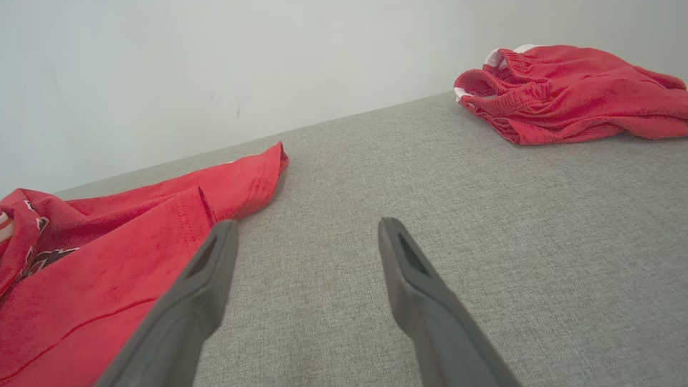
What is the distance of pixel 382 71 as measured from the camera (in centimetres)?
60.7

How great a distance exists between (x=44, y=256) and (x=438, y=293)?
32.2cm

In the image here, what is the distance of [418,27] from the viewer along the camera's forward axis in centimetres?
58.3

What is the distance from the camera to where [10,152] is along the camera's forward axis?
59.4 cm

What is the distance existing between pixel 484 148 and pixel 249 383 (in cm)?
25.1

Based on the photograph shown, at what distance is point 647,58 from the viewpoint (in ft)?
2.088

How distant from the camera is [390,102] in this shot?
0.632 m

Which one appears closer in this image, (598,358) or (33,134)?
(598,358)

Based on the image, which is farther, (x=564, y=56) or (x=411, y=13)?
(x=411, y=13)

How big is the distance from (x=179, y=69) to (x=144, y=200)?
34.7cm

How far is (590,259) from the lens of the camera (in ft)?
0.633

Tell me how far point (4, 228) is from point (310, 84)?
466 millimetres

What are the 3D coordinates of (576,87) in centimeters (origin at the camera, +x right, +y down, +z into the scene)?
(17.6, -8.0, 28.1)

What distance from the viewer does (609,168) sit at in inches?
9.99

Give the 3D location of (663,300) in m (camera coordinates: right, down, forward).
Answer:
(0.152, 0.051, 0.167)

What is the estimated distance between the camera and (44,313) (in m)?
0.191
